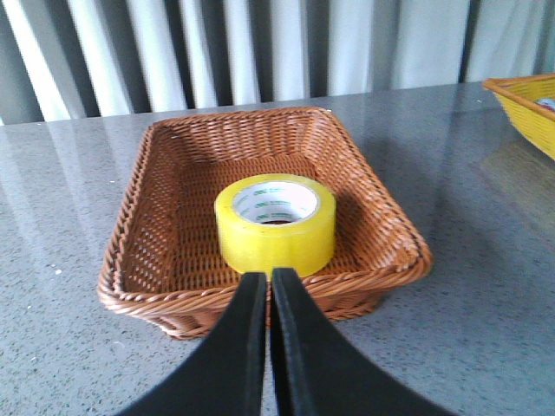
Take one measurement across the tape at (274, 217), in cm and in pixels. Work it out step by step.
Physical span ≈ 10.3 cm
Opposite edges: (219, 228), (334, 222)
Span in the image = √((334 − 219)² + (228 − 222)²) = 115 px
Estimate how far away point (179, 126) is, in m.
0.562
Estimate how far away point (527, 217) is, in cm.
44.8
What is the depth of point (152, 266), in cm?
37.4
